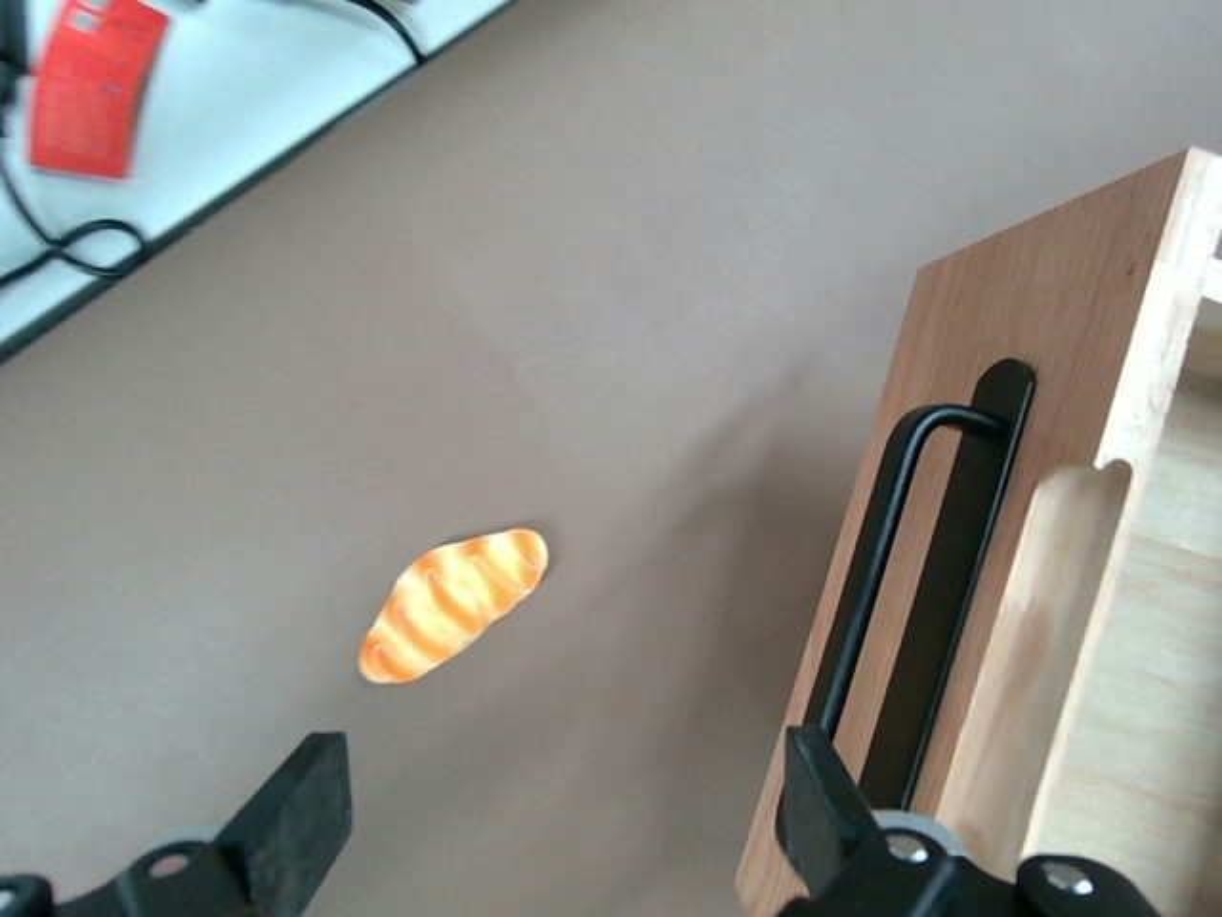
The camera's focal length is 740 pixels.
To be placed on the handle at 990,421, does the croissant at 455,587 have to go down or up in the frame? Up.
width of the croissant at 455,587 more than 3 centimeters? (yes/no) Yes.
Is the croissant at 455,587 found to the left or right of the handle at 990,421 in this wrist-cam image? Left.
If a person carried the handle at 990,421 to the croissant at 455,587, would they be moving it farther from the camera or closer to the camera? Farther.
